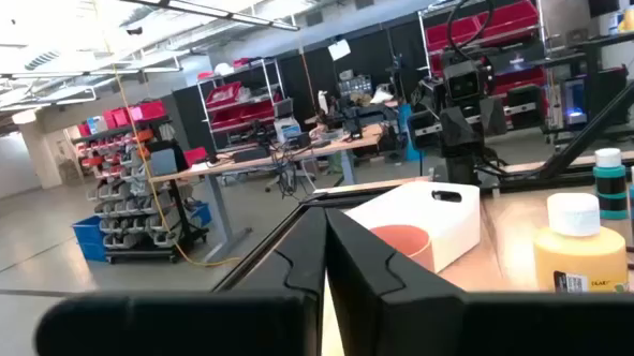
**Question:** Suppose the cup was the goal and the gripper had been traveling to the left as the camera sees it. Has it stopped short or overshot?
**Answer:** Overshot

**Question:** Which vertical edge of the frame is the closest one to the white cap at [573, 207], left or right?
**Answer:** Right

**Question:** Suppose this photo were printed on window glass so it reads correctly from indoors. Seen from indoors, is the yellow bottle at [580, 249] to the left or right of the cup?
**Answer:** Right

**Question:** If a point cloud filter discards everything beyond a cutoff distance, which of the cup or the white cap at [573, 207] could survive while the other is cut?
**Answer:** The white cap

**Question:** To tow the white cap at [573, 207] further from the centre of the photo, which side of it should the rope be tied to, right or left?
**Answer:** Right

